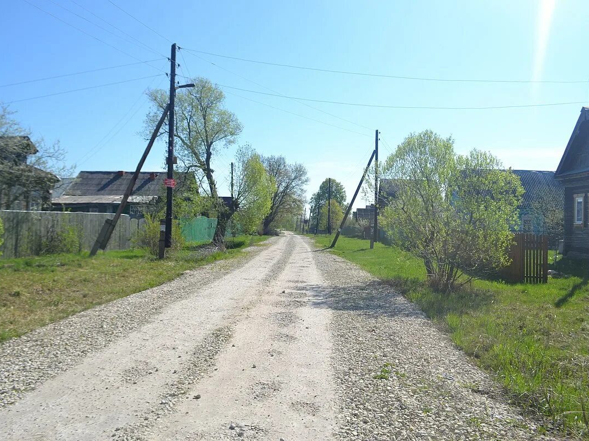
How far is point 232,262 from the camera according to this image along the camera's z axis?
20464mm

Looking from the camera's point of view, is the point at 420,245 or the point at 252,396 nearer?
the point at 252,396

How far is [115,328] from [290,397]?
13.4 feet

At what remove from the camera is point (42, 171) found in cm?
1875

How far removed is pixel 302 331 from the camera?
754cm

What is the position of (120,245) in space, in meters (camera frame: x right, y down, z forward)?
(-9.32, 1.34, 23.50)

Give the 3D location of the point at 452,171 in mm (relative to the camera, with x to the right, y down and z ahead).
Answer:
(4459, -1390, 12391)

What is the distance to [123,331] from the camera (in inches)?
285

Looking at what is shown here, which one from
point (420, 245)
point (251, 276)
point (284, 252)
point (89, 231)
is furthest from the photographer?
point (284, 252)

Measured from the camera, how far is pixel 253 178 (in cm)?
3387

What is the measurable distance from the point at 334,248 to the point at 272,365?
2937 cm

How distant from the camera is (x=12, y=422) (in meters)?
3.90

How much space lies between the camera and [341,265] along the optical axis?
2072 centimetres

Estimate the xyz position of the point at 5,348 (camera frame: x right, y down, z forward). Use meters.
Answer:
(-4.05, 1.79, 6.16)

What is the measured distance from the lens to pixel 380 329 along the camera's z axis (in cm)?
778

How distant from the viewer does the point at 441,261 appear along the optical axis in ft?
40.0

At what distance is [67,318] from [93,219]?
1414 cm

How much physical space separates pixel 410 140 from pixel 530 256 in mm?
5260

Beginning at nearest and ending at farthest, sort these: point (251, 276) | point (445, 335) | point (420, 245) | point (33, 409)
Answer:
point (33, 409)
point (445, 335)
point (420, 245)
point (251, 276)

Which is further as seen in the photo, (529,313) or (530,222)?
(530,222)

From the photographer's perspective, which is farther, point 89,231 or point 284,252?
point 284,252

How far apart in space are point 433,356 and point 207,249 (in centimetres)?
2124

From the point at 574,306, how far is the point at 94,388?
34.0 feet
